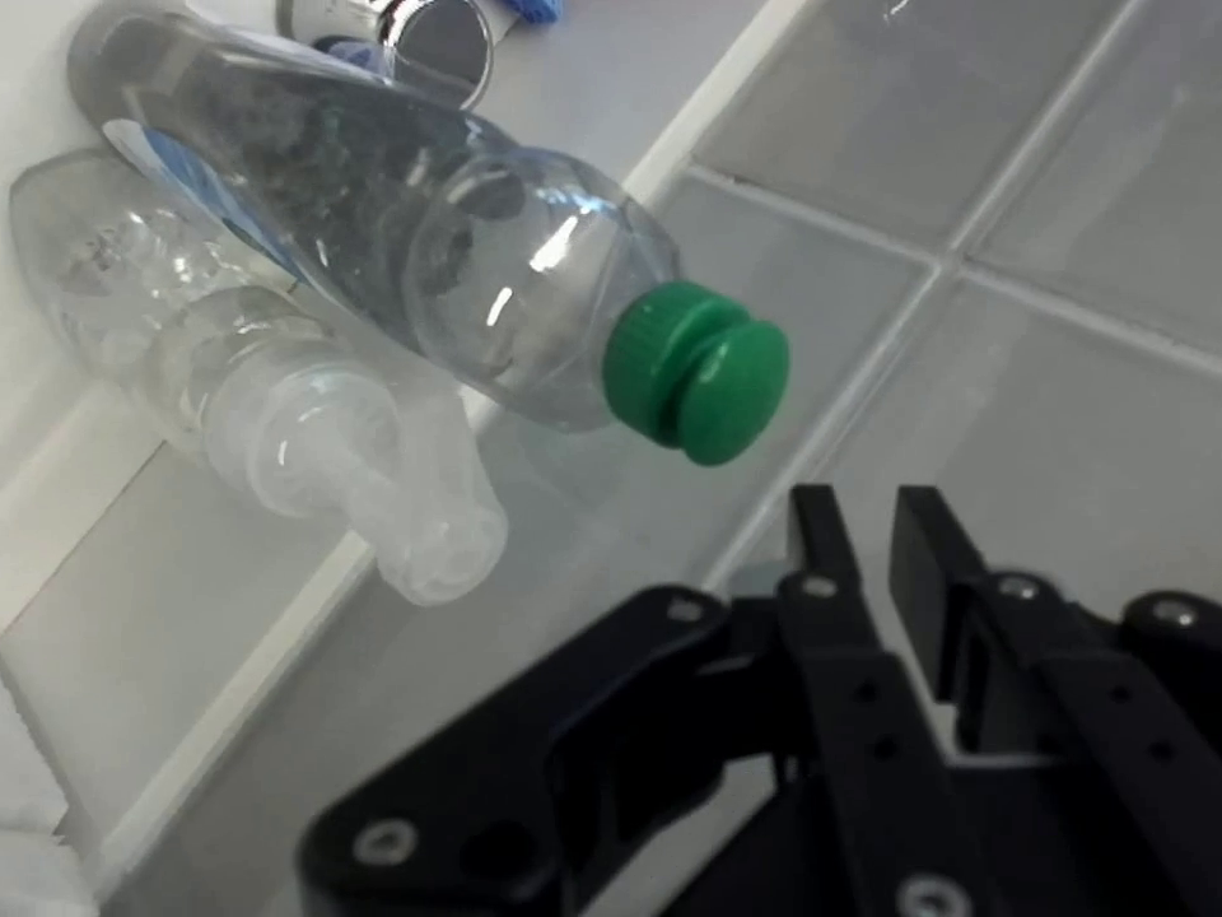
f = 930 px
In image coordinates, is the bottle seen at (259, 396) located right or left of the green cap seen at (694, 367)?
left
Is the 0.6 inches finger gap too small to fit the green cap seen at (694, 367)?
Yes.
